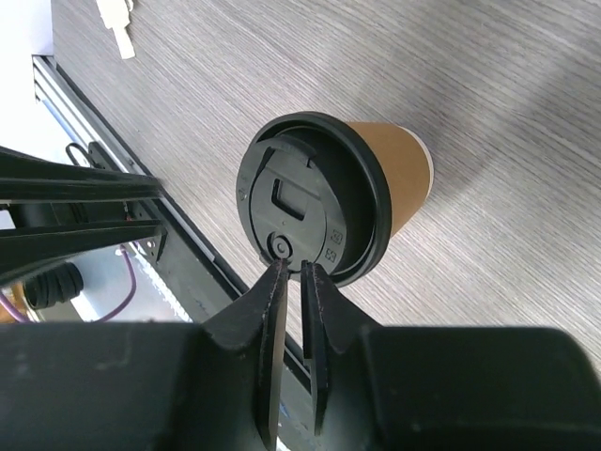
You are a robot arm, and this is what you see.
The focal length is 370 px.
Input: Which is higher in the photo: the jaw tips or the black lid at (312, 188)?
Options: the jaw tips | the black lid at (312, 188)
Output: the black lid at (312, 188)
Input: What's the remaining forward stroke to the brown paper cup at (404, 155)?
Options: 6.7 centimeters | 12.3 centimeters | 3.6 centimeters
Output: 6.7 centimeters
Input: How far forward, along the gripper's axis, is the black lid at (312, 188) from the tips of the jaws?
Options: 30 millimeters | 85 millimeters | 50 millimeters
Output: 30 millimeters
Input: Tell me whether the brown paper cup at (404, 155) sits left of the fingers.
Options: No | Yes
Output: No
